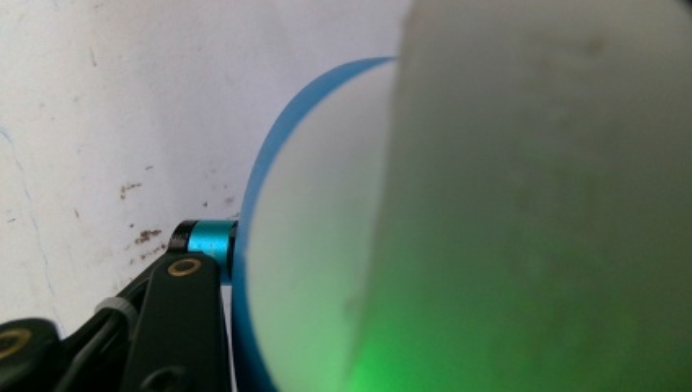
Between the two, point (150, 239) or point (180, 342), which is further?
point (150, 239)

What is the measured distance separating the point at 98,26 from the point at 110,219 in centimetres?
13.6

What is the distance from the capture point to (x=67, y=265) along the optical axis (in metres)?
0.213

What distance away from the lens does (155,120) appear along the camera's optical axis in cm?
23.1

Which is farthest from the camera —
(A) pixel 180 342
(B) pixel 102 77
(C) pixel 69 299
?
(B) pixel 102 77

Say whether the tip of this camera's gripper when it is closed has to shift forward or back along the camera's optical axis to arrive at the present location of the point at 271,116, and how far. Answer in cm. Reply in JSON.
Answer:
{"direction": "forward", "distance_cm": 12.0}

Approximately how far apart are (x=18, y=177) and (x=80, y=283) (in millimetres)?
81

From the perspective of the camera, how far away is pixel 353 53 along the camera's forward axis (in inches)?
9.62

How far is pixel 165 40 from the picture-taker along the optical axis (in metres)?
0.242

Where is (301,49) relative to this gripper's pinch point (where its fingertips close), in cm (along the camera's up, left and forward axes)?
(10.8, 4.1, 13.0)

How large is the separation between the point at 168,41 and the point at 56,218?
0.444 ft

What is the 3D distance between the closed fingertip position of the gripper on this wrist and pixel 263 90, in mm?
160

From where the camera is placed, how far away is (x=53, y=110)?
23.1cm

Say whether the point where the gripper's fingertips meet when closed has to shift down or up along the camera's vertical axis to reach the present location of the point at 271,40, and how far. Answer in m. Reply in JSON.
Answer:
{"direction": "up", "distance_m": 0.115}

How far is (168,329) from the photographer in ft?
0.206

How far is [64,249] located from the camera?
21.5 centimetres

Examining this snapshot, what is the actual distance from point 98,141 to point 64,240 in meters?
0.066

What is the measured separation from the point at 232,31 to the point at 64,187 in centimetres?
14.9

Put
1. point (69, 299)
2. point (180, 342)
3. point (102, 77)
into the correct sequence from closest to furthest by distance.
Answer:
point (180, 342)
point (69, 299)
point (102, 77)

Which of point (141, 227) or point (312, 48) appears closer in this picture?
point (141, 227)

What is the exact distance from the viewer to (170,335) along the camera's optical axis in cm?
6.1

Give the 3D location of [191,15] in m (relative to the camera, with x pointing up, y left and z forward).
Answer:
(0.126, 0.108, 0.246)

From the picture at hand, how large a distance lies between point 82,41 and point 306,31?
0.153 meters

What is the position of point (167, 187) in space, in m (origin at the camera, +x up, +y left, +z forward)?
(0.006, 0.113, 0.224)

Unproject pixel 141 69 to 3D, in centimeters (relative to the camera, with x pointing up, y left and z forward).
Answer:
(8.6, 13.9, 23.8)

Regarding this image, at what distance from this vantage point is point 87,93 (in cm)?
23.4

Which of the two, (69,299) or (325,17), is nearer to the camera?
(69,299)
